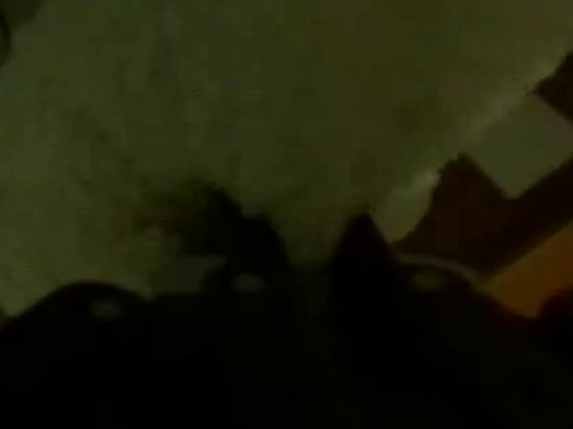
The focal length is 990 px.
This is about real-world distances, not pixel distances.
### Can you measure the point at [347, 203] to the point at [206, 187]?
0.9 in

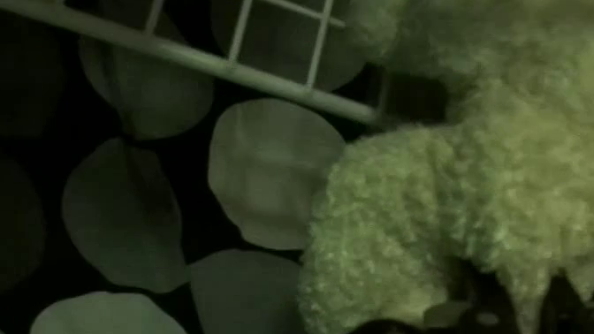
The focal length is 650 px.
### Can you measure the point at [218, 318] to the point at [214, 188]?
2.8 in

